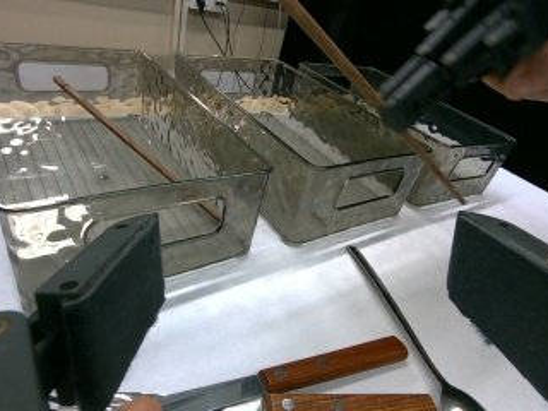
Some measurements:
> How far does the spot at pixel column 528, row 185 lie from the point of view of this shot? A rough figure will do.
536 millimeters.
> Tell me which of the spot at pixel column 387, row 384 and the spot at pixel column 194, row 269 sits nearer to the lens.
The spot at pixel column 387, row 384.
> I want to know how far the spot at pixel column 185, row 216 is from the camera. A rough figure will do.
307 millimeters.
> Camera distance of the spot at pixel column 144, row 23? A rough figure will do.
1319 millimeters.
